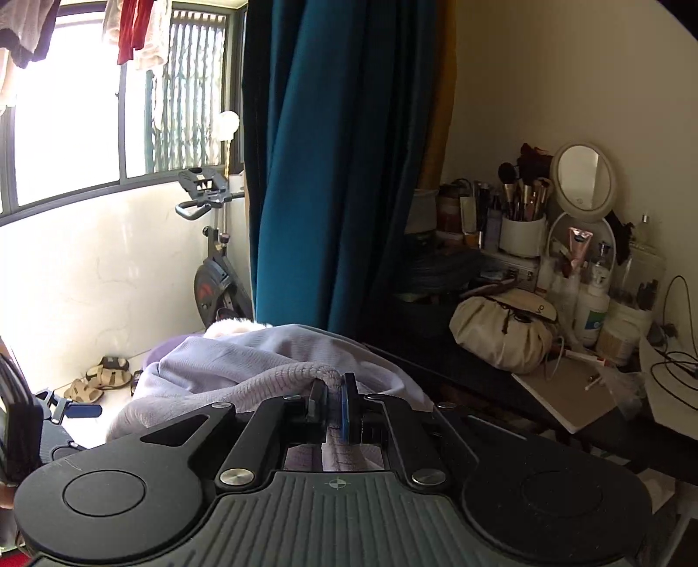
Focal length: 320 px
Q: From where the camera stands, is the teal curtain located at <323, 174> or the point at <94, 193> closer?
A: teal curtain located at <323, 174>
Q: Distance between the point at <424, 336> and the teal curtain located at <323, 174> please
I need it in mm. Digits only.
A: 363
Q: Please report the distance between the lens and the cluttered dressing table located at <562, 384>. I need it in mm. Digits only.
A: 465
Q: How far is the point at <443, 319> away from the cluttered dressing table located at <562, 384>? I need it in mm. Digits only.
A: 267
